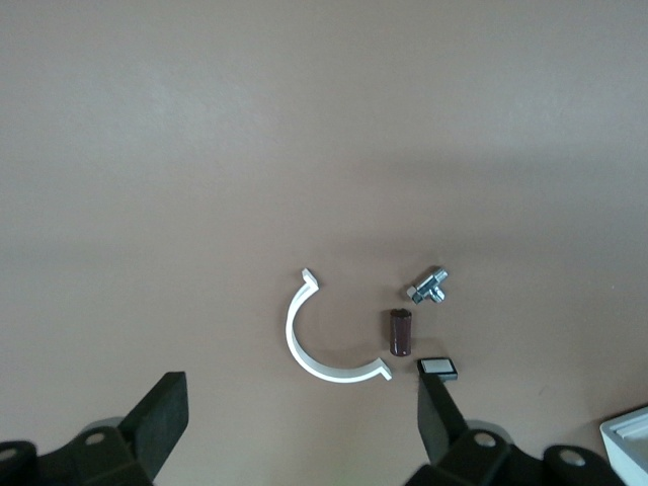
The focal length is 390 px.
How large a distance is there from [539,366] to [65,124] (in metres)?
0.730

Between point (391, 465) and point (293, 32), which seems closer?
point (293, 32)

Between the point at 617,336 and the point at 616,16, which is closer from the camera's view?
the point at 616,16

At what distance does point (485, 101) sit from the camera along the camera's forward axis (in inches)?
18.99

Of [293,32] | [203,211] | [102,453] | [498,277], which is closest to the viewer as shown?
[102,453]

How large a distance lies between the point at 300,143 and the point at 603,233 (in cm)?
42.9

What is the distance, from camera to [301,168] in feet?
1.640

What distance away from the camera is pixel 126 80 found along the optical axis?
1.530 feet

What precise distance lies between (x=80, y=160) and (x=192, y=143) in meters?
0.145

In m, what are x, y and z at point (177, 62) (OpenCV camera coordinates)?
(-0.178, -0.220, 0.463)

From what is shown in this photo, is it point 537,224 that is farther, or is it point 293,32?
point 537,224

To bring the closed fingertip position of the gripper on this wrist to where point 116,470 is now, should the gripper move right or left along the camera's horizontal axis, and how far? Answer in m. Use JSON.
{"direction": "left", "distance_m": 0.036}

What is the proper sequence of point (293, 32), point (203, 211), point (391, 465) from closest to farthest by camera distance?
point (293, 32) → point (203, 211) → point (391, 465)

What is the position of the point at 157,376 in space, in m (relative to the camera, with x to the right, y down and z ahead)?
(-0.251, 0.191, 0.577)

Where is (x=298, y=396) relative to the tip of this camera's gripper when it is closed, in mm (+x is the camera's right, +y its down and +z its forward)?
(-33, 163, 426)

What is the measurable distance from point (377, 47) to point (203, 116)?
226 millimetres

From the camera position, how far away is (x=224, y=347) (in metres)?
0.566

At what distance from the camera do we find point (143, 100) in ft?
1.553

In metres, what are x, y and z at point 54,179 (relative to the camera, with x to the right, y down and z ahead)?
(-0.349, -0.086, 0.497)

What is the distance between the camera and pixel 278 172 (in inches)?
19.70

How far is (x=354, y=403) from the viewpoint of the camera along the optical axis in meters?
0.597

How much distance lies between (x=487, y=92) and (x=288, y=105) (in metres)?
0.246

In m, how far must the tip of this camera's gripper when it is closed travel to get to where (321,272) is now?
0.375

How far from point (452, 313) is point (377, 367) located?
132 millimetres

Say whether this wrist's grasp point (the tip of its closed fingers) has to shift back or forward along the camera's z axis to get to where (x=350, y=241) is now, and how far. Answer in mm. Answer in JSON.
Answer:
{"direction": "forward", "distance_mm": 363}

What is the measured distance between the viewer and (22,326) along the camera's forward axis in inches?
21.69

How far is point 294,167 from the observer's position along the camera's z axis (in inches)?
19.65
